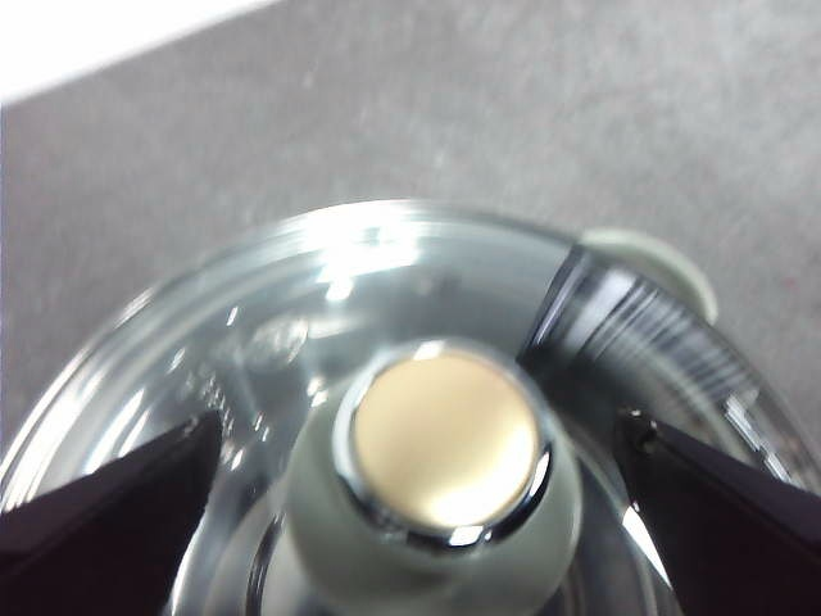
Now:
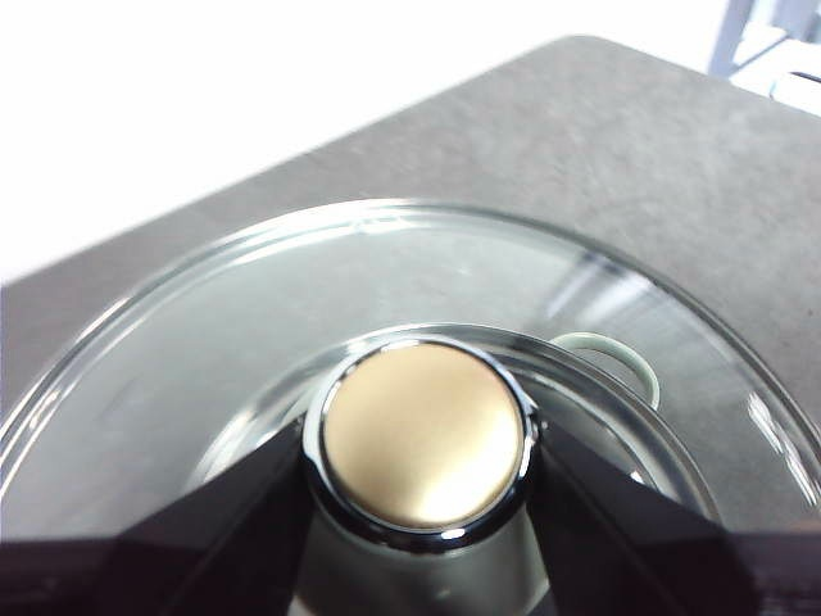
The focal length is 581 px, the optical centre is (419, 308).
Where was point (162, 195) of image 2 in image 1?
[57, 58]
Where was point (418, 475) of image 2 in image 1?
moved
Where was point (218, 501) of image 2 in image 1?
on the gripper
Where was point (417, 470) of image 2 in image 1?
moved
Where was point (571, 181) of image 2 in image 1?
[568, 61]
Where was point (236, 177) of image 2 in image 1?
[155, 40]
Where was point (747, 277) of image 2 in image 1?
[770, 181]
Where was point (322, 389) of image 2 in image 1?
moved
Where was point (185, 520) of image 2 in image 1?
on the gripper
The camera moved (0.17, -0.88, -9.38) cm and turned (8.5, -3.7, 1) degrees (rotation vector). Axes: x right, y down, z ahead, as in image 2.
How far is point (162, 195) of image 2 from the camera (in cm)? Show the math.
In image 1: (57, 58)
Lens distortion: small
Corrected for the turn = (57, 58) rotated by (-8.5, 3.7, -1) degrees = (120, 167)
Parallax in x = 120 - 162 = -42 px
Pixels from centre = 120 - 419 = -299 px
Depth = (focal length × move right - pixels from centre × move ahead) / parallax = (581 × 0.17 - (-299) × (-9.38)) / (-42) = (98.77 - 2804.62) / (-42) = -2705.85 / (-42) = 64.4 cm
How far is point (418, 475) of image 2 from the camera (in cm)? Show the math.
In image 1: it moved, so can't triangulate
Estimated depth ≈ 9.4 cm
